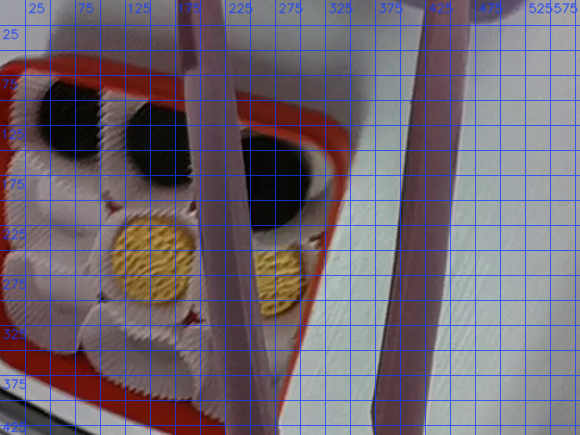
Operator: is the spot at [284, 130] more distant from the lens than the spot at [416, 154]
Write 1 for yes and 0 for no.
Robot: 1
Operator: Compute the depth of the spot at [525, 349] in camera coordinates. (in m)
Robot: It's about 0.278 m away.
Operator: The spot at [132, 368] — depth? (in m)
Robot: The depth is 0.294 m.
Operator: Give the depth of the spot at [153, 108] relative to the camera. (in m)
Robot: The spot at [153, 108] sits about 0.250 m away.
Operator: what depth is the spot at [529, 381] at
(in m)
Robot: Roughly 0.285 m from the viewpoint.
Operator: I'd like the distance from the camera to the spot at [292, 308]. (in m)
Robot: Roughly 0.278 m from the viewpoint.
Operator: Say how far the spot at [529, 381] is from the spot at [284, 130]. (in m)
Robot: That's roughly 0.220 m.
